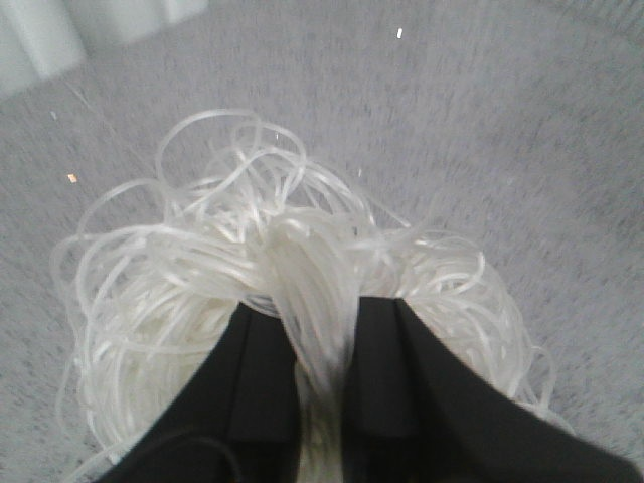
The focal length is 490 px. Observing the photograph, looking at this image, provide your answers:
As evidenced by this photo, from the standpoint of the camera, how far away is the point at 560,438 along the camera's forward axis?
67 millimetres

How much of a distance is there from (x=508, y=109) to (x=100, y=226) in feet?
1.107

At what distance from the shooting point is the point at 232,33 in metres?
0.504

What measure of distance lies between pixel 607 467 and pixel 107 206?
0.354m

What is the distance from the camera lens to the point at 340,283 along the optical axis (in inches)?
4.31

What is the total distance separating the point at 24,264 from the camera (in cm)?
32.6

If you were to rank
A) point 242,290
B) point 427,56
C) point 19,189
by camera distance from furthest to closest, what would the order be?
point 427,56, point 19,189, point 242,290

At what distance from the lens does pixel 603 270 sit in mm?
321

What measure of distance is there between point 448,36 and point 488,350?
0.401 meters

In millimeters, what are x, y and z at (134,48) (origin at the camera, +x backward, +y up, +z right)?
(-483, 165, -183)

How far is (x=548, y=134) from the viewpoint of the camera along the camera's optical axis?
1.318 ft

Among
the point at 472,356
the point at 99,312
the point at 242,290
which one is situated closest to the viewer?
the point at 242,290

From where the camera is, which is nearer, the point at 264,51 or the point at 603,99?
the point at 603,99

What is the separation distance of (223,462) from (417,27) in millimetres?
508

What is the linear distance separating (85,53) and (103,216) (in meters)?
0.195

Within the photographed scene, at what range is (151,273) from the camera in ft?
0.551

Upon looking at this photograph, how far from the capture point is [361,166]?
1.253 ft

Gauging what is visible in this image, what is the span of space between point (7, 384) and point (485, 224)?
0.309m

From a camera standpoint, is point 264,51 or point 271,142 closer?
point 271,142

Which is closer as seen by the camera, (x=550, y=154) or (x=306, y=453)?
(x=306, y=453)

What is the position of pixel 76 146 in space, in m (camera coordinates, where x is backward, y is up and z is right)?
(-0.397, 0.058, -0.196)

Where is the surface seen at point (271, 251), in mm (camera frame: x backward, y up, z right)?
(-124, -8, -13)

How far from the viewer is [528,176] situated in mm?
373
